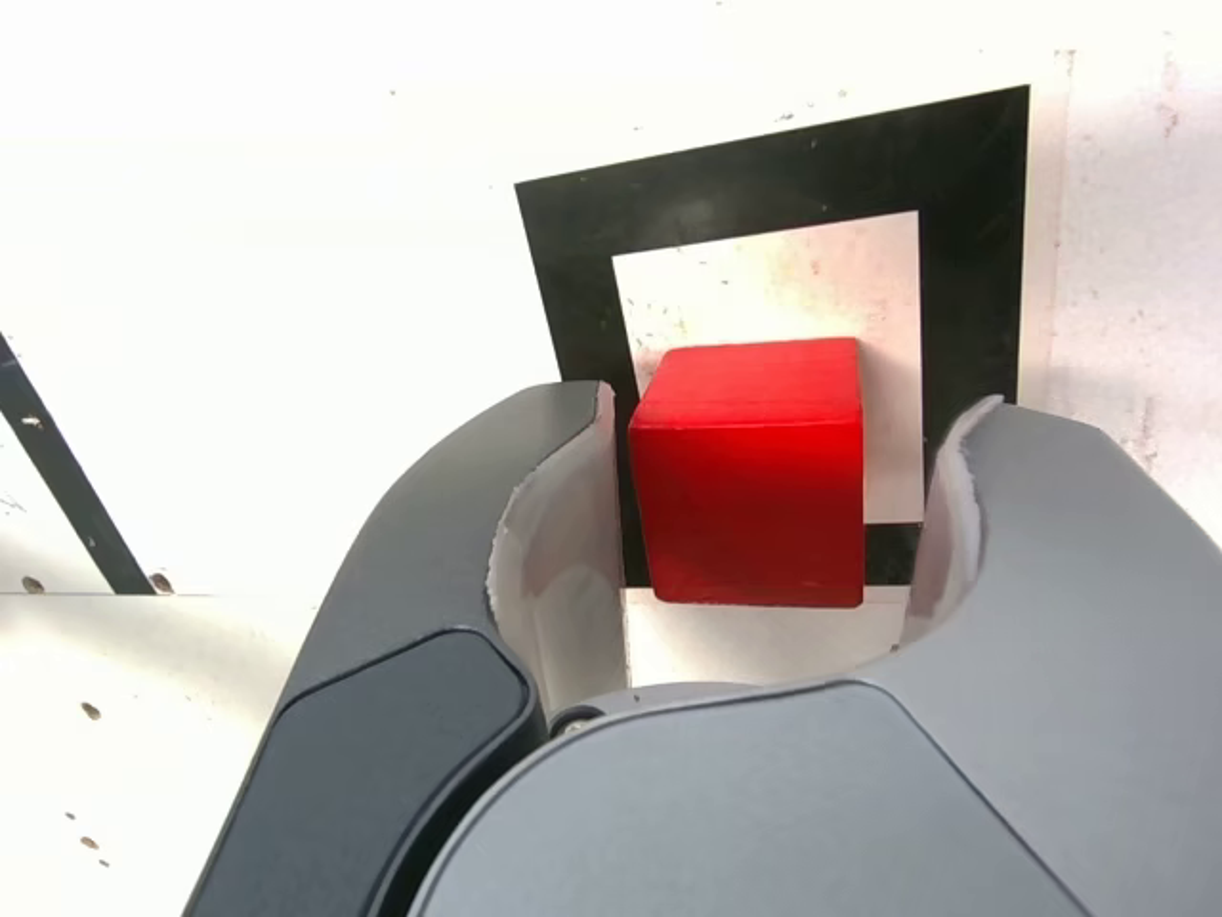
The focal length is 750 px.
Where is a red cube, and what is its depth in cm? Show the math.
Pixel: (745, 430)
Endpoints: (635, 476), (862, 472)
Apparent span = sqrt((862 - 635)^2 + (476 - 472)^2) = 227 px
True span: about 3.9 cm
Distance from the camera = focal length * true span / apparent span = 750 * 3.9 / 227 = 12.9 cm
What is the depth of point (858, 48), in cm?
13.1
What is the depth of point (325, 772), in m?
0.06
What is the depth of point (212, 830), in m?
0.33
